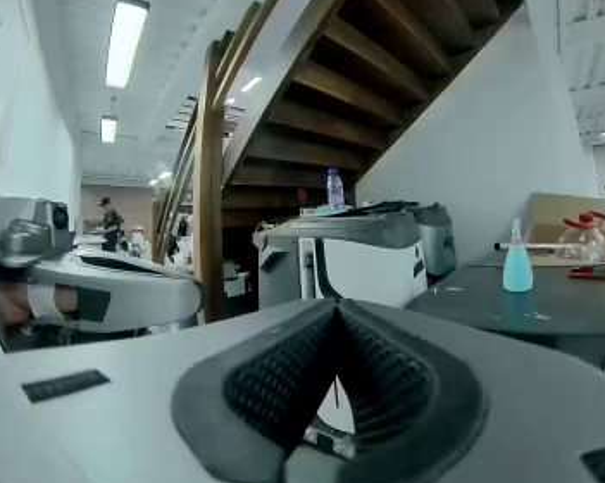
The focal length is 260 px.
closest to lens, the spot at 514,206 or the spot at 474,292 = the spot at 474,292
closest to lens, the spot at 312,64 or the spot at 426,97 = the spot at 312,64
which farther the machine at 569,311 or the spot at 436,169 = the spot at 436,169
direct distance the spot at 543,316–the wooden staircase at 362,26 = 60 in
